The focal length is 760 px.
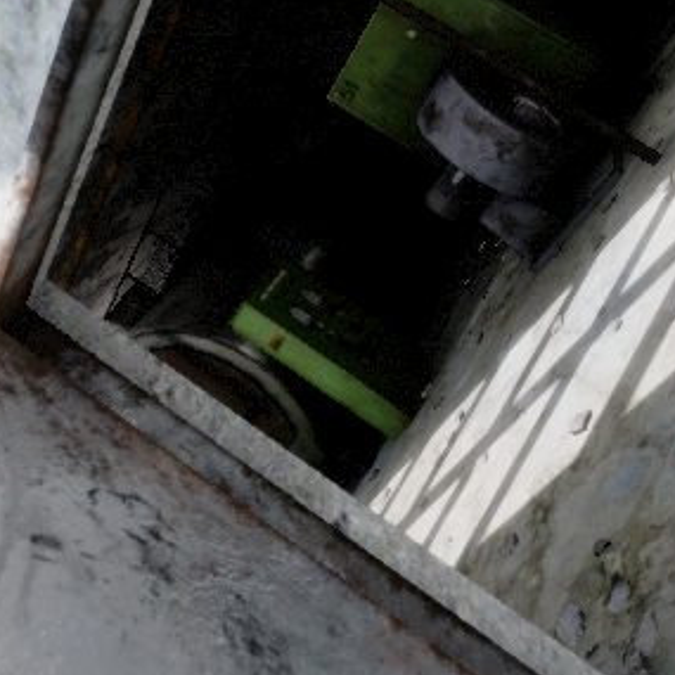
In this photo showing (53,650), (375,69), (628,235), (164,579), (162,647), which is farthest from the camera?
(375,69)

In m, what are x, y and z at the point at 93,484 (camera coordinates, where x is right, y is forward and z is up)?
(-0.31, 0.96, -0.17)

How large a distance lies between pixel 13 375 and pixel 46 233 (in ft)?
0.66

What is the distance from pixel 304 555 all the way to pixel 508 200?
7.50 metres

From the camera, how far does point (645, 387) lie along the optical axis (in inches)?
179

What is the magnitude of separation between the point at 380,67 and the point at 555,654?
27.2ft

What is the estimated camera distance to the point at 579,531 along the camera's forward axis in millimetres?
4324

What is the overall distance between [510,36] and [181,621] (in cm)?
837

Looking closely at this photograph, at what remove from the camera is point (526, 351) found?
6.91m

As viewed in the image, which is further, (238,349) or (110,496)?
(238,349)

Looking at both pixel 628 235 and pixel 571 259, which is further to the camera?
pixel 571 259

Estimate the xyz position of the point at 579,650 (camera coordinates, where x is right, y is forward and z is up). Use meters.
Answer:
(1.01, 3.74, -1.30)

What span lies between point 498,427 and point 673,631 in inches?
127

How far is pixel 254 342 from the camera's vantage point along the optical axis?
9547 mm

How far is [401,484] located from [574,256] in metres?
2.86

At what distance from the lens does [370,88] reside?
8.89 m

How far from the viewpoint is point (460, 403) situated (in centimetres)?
791

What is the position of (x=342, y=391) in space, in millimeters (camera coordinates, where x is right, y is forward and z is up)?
(7, 9545, -578)

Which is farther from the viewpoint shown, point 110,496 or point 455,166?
point 455,166

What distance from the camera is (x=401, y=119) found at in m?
9.00

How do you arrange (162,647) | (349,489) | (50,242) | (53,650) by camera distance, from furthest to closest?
1. (349,489)
2. (50,242)
3. (162,647)
4. (53,650)

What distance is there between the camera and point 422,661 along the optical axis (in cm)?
107

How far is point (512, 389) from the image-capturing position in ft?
21.9
